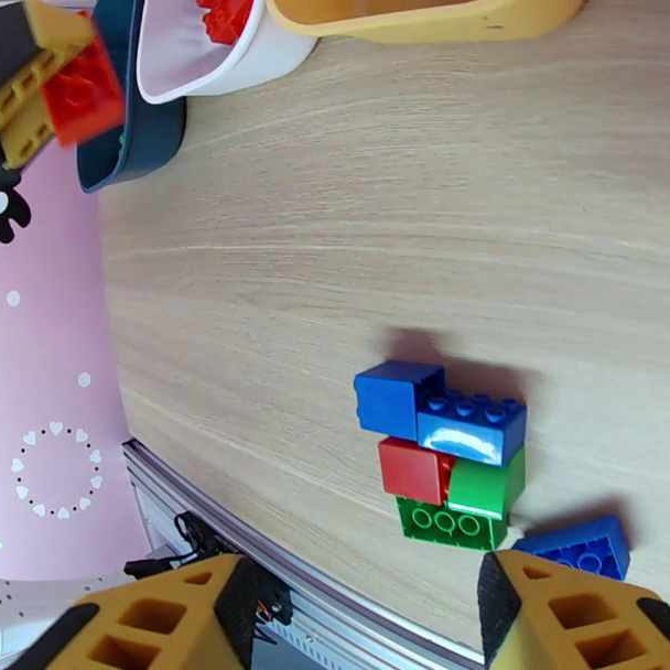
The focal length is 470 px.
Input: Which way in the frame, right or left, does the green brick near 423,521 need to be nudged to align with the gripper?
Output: Left.
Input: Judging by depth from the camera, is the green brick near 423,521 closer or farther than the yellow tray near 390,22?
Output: Farther.
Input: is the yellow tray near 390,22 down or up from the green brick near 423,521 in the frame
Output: Up.
